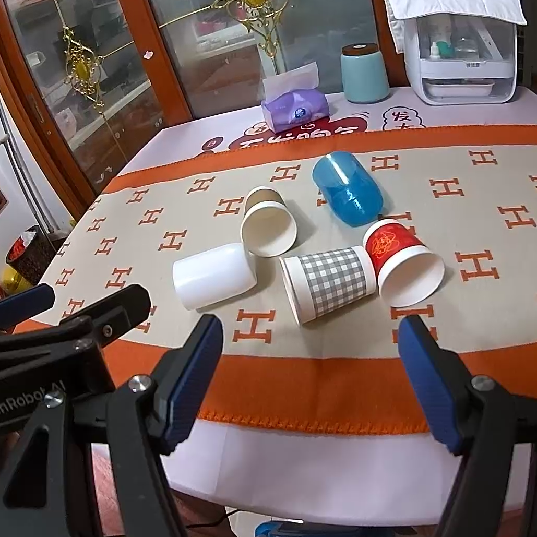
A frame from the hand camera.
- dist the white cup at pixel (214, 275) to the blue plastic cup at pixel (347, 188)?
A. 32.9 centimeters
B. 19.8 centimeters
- B
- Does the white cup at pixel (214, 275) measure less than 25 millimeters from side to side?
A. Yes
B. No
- B
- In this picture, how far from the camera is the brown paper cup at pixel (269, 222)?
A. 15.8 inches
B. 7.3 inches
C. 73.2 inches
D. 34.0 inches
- A
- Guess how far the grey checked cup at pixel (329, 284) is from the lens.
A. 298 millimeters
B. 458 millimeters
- A
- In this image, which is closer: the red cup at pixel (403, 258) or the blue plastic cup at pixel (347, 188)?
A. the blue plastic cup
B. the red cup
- B
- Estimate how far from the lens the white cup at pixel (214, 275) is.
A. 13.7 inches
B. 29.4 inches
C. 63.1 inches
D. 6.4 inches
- A
